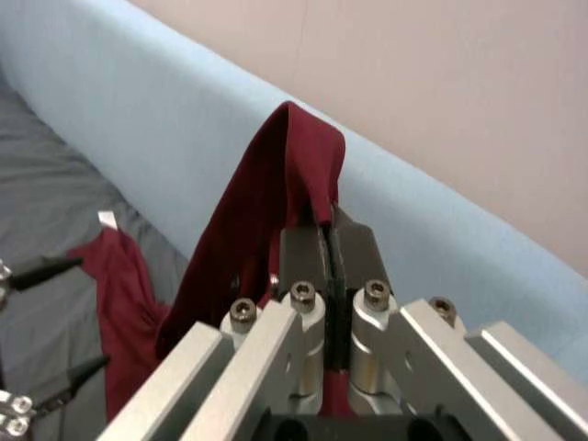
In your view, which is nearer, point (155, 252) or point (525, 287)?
point (525, 287)

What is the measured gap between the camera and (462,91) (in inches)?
20.23

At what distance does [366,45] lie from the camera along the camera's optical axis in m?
0.580

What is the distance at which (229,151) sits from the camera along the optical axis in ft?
2.205

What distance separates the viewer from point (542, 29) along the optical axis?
17.37 inches

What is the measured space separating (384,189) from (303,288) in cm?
46.0

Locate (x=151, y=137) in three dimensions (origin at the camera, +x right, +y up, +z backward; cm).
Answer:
(-38.2, 17.4, -80.6)

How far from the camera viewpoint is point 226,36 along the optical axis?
742 mm

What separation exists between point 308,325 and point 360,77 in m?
0.586

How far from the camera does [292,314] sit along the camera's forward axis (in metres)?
0.082

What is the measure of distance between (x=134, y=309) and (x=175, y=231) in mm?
263

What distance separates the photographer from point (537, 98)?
0.463m

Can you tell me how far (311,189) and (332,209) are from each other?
0.035ft

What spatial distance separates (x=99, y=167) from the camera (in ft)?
3.183

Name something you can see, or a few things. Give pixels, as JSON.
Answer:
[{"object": "cloth", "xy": [277, 202]}]

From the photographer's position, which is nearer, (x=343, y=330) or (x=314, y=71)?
(x=343, y=330)

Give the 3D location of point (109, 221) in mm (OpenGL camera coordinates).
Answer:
(-483, 1, -786)

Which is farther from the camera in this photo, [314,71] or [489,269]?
[314,71]
